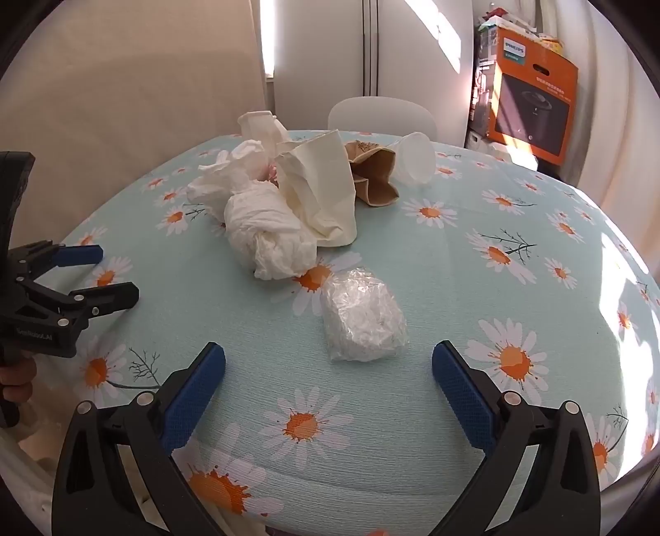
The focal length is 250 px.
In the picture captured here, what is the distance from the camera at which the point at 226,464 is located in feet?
0.253

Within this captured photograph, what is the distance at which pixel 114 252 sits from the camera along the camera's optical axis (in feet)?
0.622

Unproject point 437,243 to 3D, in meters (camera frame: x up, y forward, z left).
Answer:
(0.025, 0.182, -0.088)

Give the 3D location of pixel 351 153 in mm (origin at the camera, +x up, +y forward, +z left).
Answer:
(119, 229, -27)

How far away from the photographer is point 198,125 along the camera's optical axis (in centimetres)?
48.5

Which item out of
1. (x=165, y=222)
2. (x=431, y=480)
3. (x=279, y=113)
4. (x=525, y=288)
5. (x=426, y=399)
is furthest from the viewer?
(x=279, y=113)

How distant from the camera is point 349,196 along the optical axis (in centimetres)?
17.5

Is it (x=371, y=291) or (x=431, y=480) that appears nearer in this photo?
(x=431, y=480)

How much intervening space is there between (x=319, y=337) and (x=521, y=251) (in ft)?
0.632

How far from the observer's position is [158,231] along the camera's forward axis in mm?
210

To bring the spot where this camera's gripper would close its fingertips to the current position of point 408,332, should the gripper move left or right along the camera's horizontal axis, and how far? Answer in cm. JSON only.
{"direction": "right", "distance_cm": 4.3}

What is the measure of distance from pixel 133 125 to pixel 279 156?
1.381 ft

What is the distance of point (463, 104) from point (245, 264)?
1.308 m

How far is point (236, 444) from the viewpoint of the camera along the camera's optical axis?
8.4cm

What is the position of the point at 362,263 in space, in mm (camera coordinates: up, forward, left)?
(8, 166, -25)

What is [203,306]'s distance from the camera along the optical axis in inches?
5.56

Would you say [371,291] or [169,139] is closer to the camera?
[371,291]

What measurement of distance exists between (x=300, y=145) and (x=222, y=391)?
14.6 centimetres

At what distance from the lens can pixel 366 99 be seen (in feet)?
2.431

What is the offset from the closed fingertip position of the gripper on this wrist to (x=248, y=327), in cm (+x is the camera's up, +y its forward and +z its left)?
(0.9, 0.1, 4.2)

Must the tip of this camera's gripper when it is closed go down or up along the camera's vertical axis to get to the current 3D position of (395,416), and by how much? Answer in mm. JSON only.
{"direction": "down", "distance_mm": 24}

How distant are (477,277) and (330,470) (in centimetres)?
14.9

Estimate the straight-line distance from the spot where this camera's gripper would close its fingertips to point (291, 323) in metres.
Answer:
0.022

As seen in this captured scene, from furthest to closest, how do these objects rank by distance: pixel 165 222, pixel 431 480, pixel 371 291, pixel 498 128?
pixel 498 128, pixel 165 222, pixel 371 291, pixel 431 480

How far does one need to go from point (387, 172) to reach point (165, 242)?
0.676ft

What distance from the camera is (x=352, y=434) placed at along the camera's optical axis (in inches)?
3.51

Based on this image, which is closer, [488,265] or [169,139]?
[488,265]
